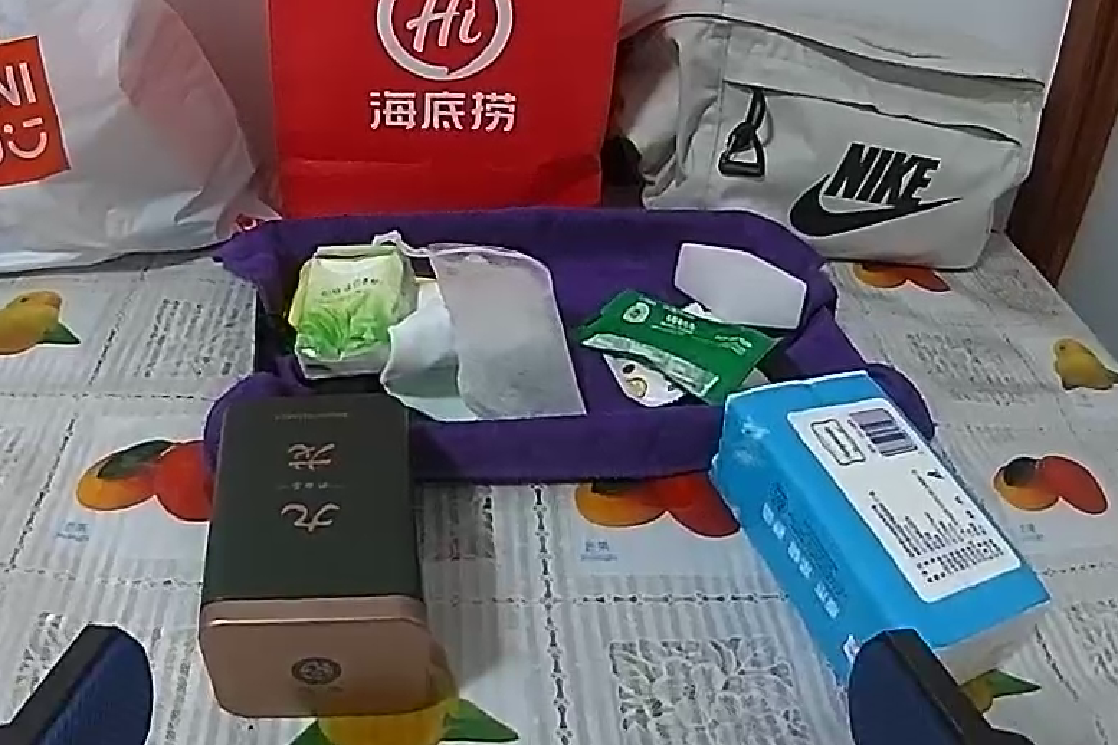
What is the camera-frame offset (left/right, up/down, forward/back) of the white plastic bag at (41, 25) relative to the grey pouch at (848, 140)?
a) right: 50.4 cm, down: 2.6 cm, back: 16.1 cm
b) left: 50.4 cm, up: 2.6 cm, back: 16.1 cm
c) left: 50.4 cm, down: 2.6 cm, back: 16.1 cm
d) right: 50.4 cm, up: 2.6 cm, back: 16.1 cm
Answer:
b)
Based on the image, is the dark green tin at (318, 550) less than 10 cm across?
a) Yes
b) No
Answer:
a)
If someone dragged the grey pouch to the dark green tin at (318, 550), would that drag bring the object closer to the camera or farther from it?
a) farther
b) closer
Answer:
b)
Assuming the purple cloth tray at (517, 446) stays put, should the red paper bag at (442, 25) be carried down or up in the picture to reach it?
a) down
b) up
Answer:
a)
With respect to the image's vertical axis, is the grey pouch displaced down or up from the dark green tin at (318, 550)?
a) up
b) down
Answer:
a)
